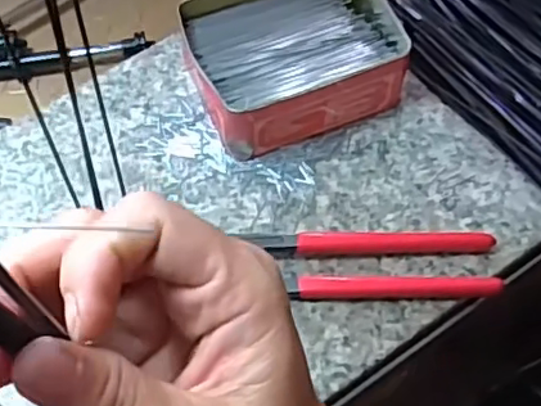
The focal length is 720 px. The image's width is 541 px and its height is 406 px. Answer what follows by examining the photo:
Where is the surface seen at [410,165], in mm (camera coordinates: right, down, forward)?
(84, -23, 442)

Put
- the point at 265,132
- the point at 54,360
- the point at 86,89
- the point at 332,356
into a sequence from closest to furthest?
the point at 54,360 → the point at 332,356 → the point at 265,132 → the point at 86,89

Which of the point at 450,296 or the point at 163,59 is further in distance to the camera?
the point at 163,59

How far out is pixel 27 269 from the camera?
0.18 metres

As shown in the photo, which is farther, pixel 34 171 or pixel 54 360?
pixel 34 171

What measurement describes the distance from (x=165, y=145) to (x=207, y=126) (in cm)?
3.0

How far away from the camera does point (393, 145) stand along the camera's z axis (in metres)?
0.45

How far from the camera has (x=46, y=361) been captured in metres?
0.16

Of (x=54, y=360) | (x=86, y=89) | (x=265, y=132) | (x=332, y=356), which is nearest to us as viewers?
(x=54, y=360)

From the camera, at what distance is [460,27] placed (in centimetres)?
51.3

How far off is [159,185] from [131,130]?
0.153 ft

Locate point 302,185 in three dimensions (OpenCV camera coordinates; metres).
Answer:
(0.019, -0.010, 0.433)

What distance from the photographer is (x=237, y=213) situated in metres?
0.42

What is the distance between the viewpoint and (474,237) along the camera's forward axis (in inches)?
16.14

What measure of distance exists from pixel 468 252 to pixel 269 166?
12.4cm

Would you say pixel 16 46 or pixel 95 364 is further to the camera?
pixel 16 46

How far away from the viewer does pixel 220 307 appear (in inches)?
7.58

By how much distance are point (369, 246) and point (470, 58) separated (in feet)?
0.52

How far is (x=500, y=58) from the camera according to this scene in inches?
19.03

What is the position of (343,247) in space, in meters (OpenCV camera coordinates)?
(0.041, 0.025, 0.412)

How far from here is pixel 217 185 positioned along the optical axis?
43.4 centimetres

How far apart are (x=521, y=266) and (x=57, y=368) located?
0.31 metres

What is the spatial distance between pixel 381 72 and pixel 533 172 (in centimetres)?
10.8
